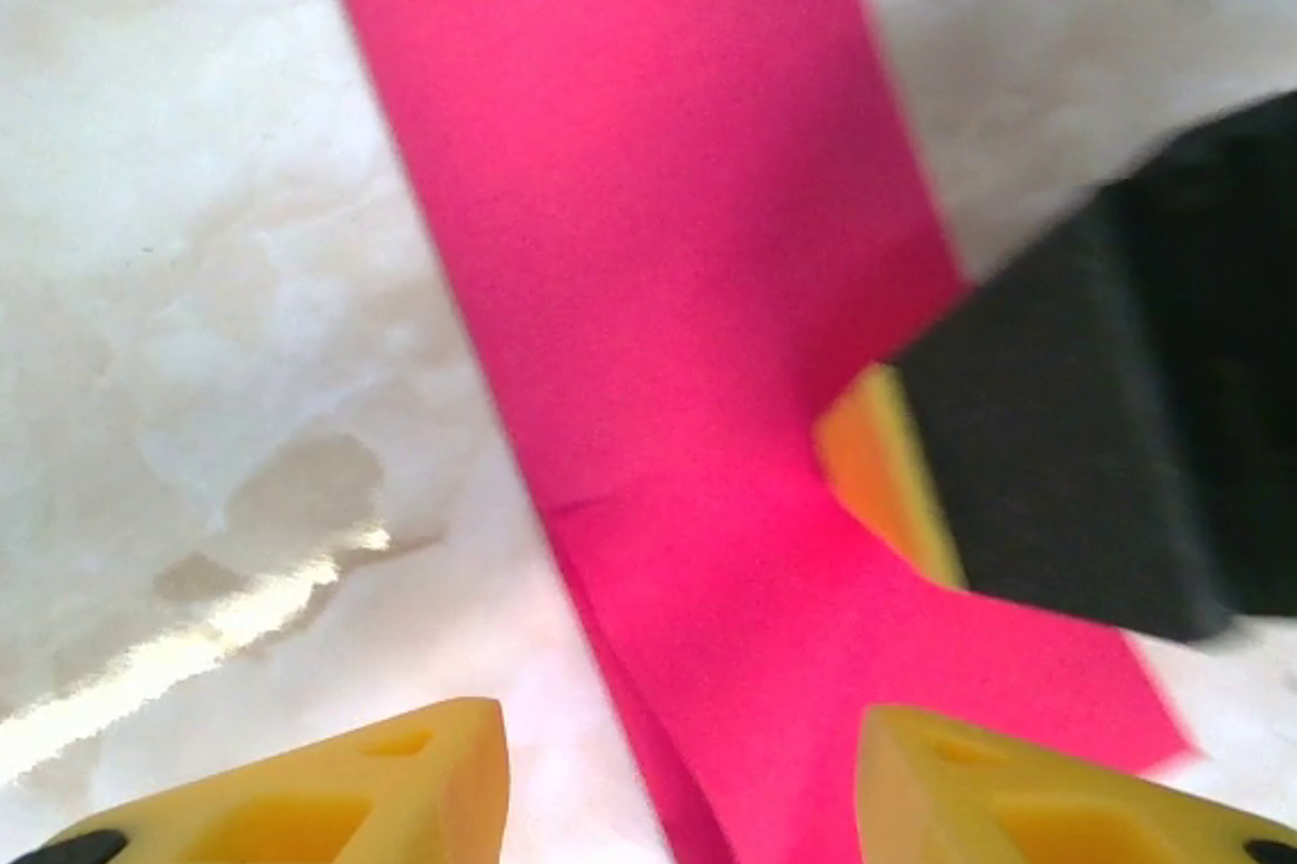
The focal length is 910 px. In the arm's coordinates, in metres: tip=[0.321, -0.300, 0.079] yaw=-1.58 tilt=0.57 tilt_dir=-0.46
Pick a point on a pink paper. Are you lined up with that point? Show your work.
Pink paper: pixel (663, 168)
Going straight down, the gripper lands at: (578, 629)
Error right in the picture ≈ 0.014 m
Error up in the picture ≈ 0.084 m
Picture right, in the arm's axes = (cos(yaw), sin(yaw)) = (cos(-1.58), sin(-1.58)) = (-0.009, -1.000)
Picture up, in the arm's axes = (-sin(yaw), cos(yaw)) = (1.000, -0.009)
Move = error right · picture right + error up · picture up = 0.014 · (-0.009, -1.000) + 0.084 · (1.000, -0.009) = (0.084, -0.015) m
Target = tip + move = (0.321, -0.300) + (0.084, -0.015) = (0.405, -0.315) m
Length of the move = √(0.084² + (-0.015)²) = 0.085 m
Lined up (within 0.02 m)? 0.085 ≥ 0.02, so no
